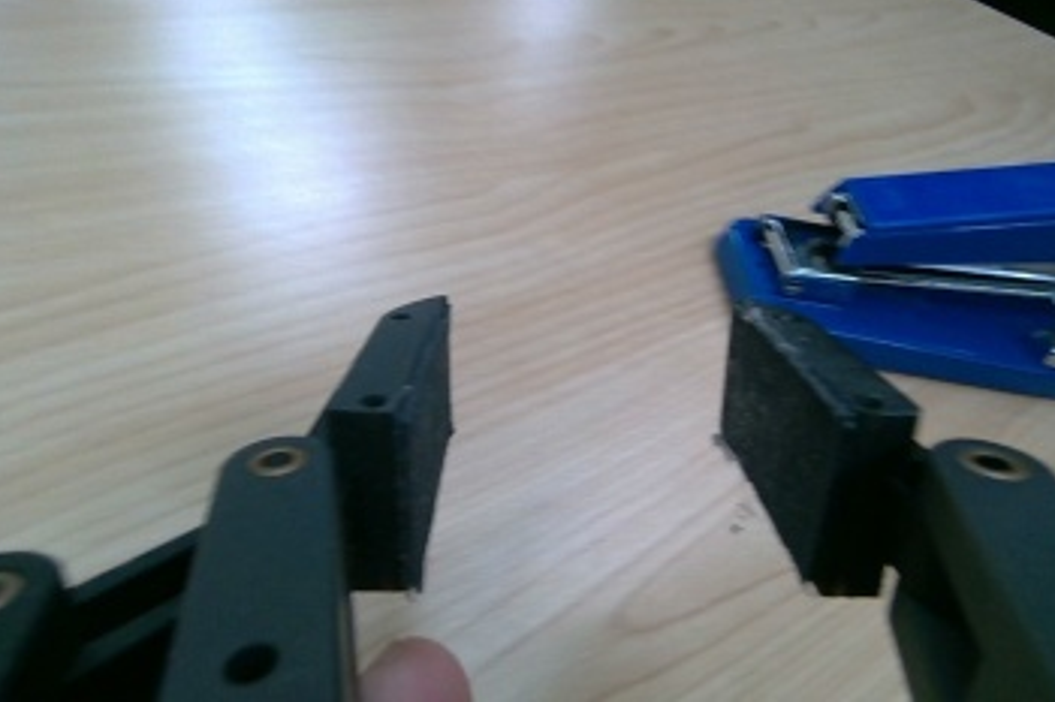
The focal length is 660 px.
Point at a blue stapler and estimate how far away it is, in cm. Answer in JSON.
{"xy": [975, 272], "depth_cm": 18.2}
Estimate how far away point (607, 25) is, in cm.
32.4
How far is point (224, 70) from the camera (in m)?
0.23
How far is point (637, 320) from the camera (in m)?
0.18
